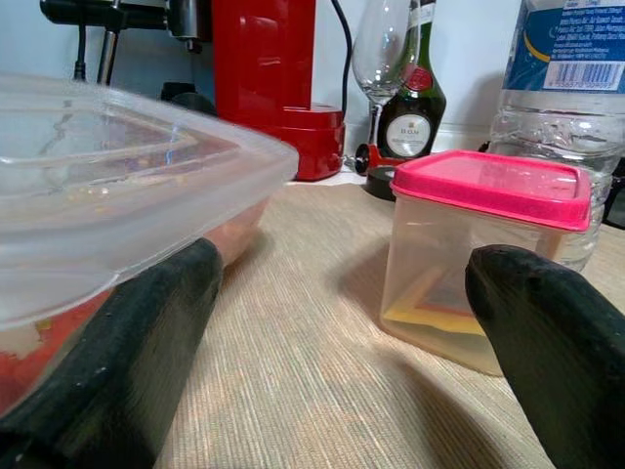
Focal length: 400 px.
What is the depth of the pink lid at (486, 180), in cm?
13.2
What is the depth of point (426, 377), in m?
0.14
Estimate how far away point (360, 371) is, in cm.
13.8
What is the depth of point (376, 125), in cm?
49.8
